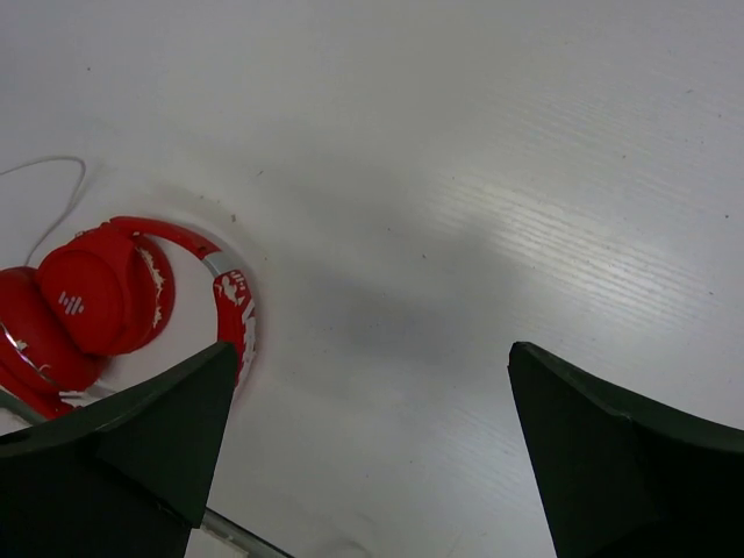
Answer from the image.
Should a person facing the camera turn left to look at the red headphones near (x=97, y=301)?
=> no
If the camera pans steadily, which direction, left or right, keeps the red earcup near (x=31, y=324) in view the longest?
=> left
